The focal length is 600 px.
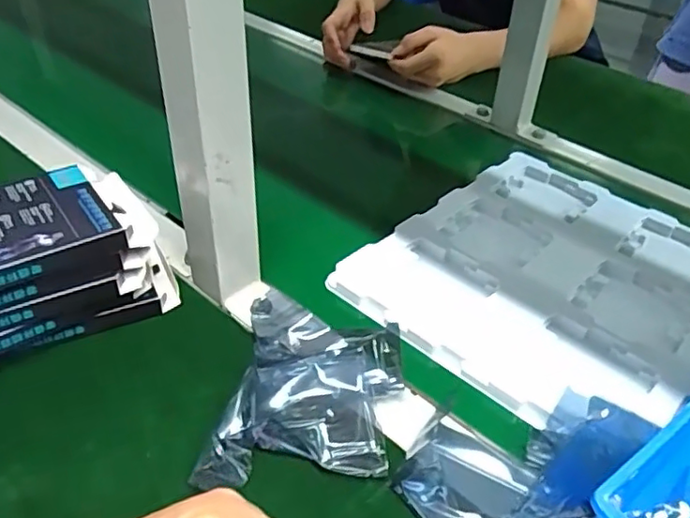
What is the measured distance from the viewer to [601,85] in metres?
0.867

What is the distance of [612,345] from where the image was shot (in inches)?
18.10

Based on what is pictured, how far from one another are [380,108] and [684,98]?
1.498ft

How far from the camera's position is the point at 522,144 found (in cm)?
72.3

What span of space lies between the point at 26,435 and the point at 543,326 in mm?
374

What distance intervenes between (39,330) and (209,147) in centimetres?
17.2

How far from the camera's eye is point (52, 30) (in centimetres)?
118.1

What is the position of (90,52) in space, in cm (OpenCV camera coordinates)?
(-47.1, -38.4, 114.7)

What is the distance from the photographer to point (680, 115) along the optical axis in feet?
2.725

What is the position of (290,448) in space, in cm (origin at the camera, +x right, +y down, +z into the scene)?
(-3.4, 11.8, 37.8)

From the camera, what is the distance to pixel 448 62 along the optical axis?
0.833 metres

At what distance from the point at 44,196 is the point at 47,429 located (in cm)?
16.0

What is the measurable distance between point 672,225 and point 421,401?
14.00 inches

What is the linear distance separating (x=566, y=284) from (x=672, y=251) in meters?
0.145

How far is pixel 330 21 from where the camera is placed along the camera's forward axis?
0.858m

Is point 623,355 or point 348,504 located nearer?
point 348,504

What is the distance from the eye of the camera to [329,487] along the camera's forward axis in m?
0.364

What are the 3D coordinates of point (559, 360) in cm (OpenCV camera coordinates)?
(16.5, 7.8, 45.3)

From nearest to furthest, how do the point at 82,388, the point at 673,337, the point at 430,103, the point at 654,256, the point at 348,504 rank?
the point at 348,504 → the point at 82,388 → the point at 673,337 → the point at 654,256 → the point at 430,103

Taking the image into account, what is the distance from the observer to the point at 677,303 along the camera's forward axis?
0.500m

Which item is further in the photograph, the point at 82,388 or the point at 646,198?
the point at 646,198

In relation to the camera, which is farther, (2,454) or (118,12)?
(118,12)

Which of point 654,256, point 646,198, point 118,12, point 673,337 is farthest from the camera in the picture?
point 118,12
